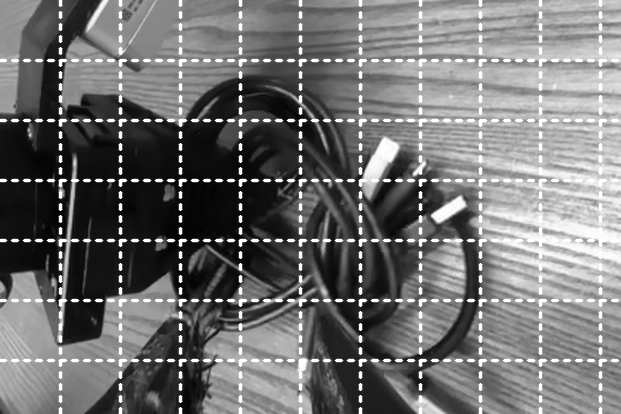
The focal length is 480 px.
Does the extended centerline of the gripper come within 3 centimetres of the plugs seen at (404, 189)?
No
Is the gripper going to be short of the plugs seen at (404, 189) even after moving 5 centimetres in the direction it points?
Yes
